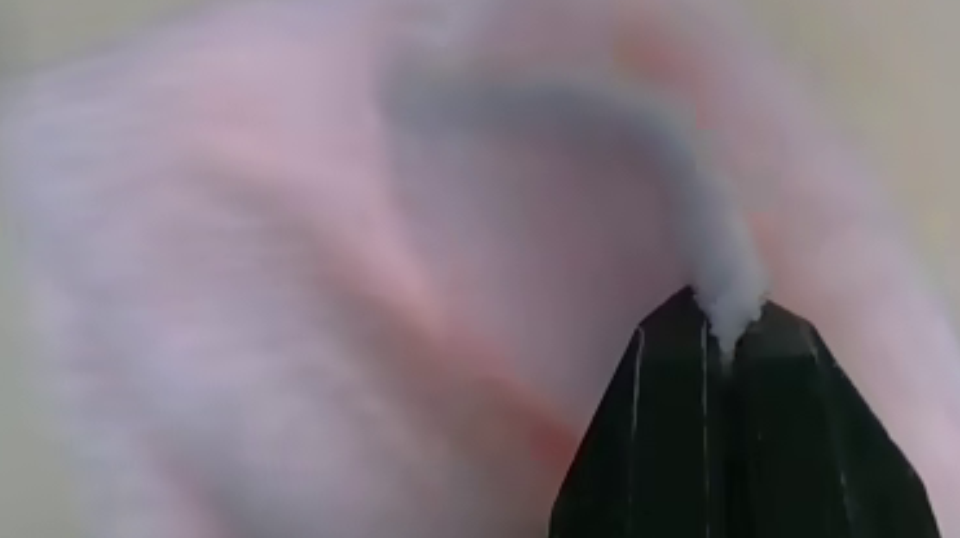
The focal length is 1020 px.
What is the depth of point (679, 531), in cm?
8.9
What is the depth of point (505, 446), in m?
0.150
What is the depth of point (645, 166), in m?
0.157
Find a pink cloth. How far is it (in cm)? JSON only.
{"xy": [358, 226], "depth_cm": 15.8}
